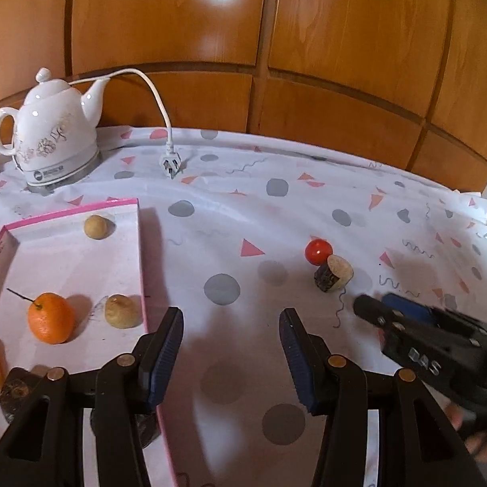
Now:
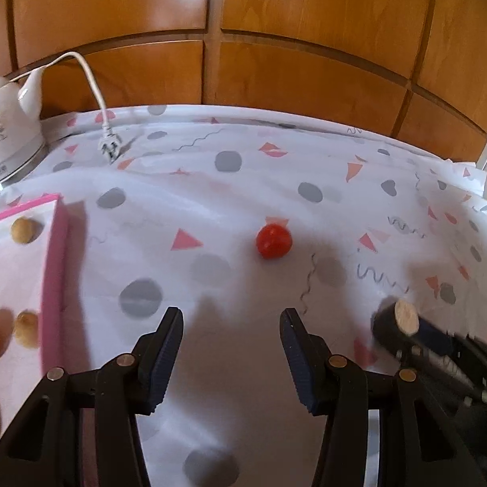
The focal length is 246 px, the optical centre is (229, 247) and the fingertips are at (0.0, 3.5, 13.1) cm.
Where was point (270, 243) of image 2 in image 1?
[317, 254]
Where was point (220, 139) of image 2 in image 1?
[266, 167]
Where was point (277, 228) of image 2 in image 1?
[322, 242]
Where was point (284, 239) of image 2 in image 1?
[328, 252]
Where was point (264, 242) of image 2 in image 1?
[312, 254]
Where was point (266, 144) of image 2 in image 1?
[303, 174]
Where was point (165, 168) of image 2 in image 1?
[224, 188]
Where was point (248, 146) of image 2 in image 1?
[290, 176]
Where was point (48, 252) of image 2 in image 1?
[139, 247]
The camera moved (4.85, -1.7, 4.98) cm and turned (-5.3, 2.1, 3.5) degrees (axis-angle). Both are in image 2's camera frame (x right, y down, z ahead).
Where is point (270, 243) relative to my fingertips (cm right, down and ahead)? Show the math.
Same point in image 1: (317, 254)
Lens distortion: too large to triangulate
Depth by eye ~ 19.1 cm
Right of the camera = (x - centre x) * depth / focal length = (270 - 229) * 19.1 / 246 = 3.2 cm
Down from the camera = (y - centre y) * depth / focal length = (243 - 247) * 19.1 / 246 = -0.3 cm
Offset = (right, down, depth) - fingertips = (3.2, -0.3, 19.1) - (0.0, 3.5, 13.1) = (3.2, -3.8, 6.0) cm
Between the fingers? no
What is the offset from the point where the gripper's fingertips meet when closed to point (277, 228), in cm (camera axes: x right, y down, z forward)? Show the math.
Same point in image 1: (322, 242)
Lens distortion: too large to triangulate
Depth by eye ~ 19.5 cm
Right of the camera = (x - centre x) * depth / focal length = (277 - 229) * 19.5 / 246 = 3.8 cm
Down from the camera = (y - centre y) * depth / focal length = (228 - 247) * 19.5 / 246 = -1.5 cm
Offset = (right, down, depth) - fingertips = (3.8, -1.5, 19.5) - (0.0, 3.5, 13.1) = (3.8, -5.0, 6.4) cm
Between the fingers? no
